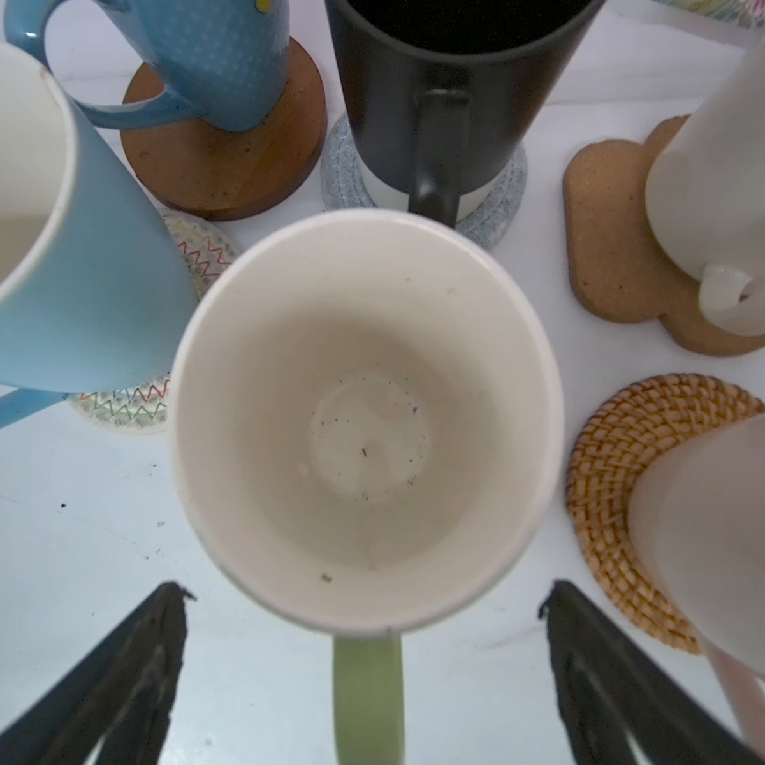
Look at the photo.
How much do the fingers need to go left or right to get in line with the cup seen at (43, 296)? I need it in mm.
left 78

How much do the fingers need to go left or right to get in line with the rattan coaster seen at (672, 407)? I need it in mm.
right 135

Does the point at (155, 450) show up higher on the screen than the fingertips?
yes

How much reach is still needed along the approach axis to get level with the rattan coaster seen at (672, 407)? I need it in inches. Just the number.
4.0

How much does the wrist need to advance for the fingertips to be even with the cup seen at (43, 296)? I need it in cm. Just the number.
3.6

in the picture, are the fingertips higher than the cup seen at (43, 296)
no

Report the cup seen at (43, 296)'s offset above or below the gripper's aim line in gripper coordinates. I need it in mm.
up 56

